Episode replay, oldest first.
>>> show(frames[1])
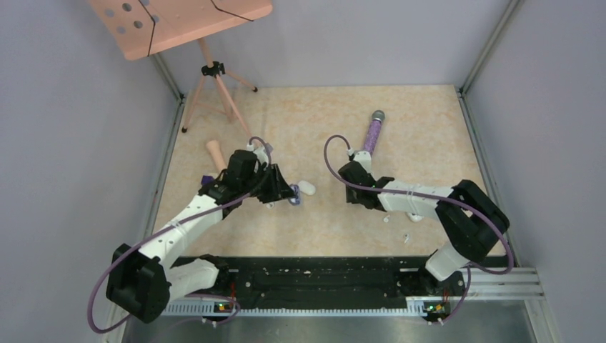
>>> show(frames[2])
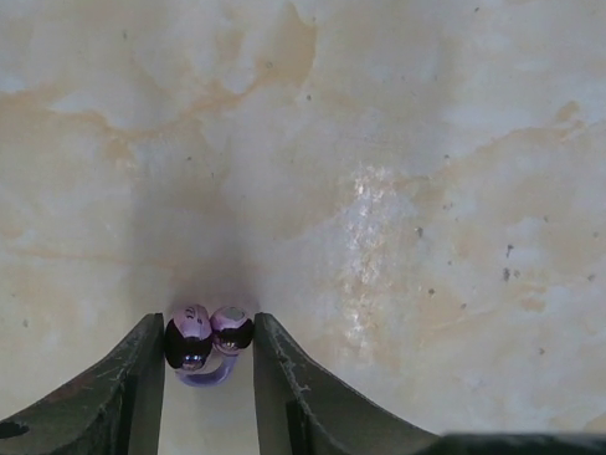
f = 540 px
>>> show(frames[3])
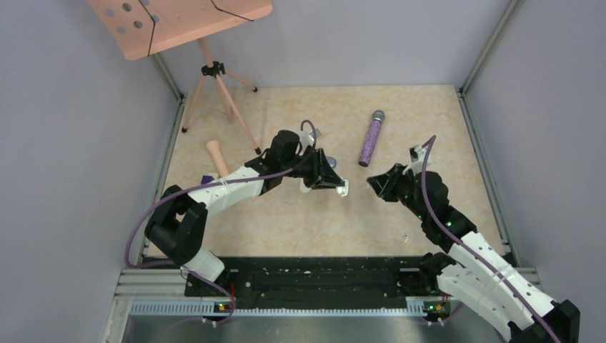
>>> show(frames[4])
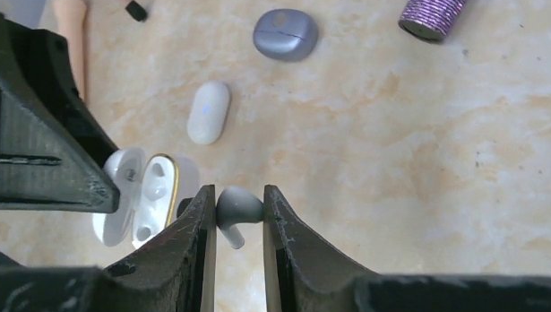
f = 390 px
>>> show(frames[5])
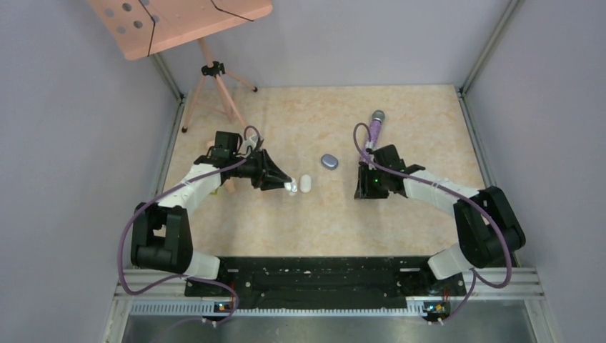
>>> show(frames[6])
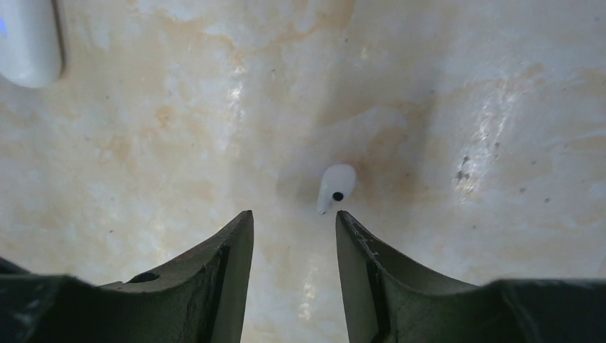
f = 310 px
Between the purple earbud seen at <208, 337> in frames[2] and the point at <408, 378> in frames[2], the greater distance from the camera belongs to the point at <408, 378> in frames[2].
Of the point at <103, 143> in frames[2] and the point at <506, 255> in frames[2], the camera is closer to the point at <103, 143> in frames[2].
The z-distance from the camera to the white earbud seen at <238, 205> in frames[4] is 136mm.
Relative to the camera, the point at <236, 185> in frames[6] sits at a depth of 179mm.
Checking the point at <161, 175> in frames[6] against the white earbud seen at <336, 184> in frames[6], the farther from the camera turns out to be the point at <161, 175> in frames[6].
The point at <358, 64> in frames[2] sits 149mm from the camera.
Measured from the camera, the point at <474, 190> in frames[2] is 159mm away.
